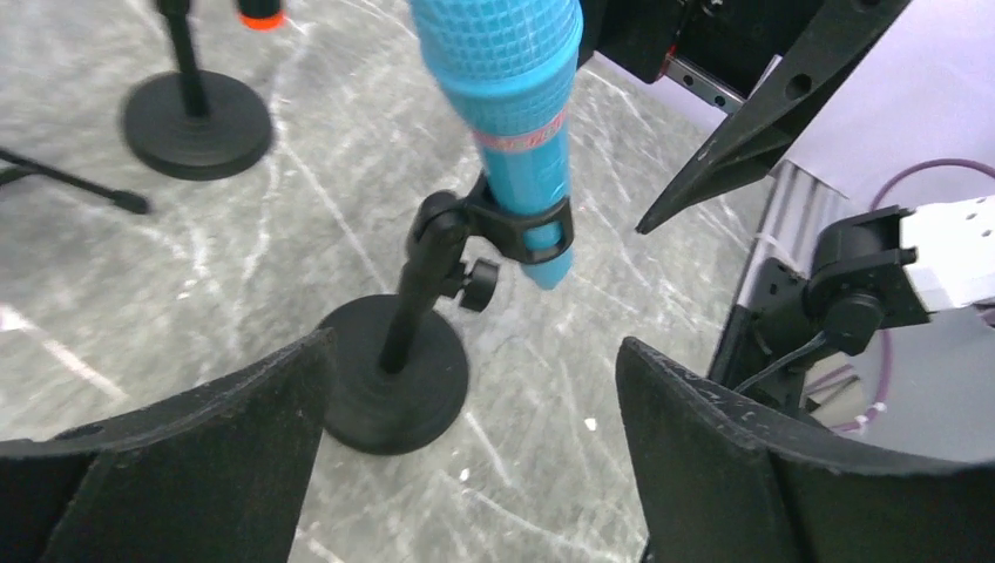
How far away from the fingertips is the small tripod stand located at 195,122?
a: 366 millimetres b: 223 millimetres
a
How far away from the fingertips is the blue microphone?
a: 81 millimetres b: 45 millimetres
a
